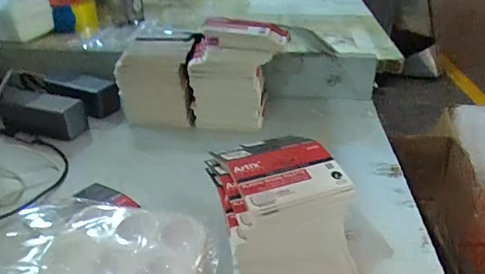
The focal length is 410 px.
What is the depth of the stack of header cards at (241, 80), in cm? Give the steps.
Edges: (237, 19), (237, 130)
Real size ~ 18.3 cm
Size in the image = 130 - 19 = 111 px
Distance = focal length * real size / size in the image = 410 * 18.3 / 111 = 67.6 cm
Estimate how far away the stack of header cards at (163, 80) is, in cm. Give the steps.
Edges: (157, 37), (157, 125)
Real size ~ 14.6 cm
Size in the image = 125 - 37 = 88 px
Distance = focal length * real size / size in the image = 410 * 14.6 / 88 = 68.0 cm
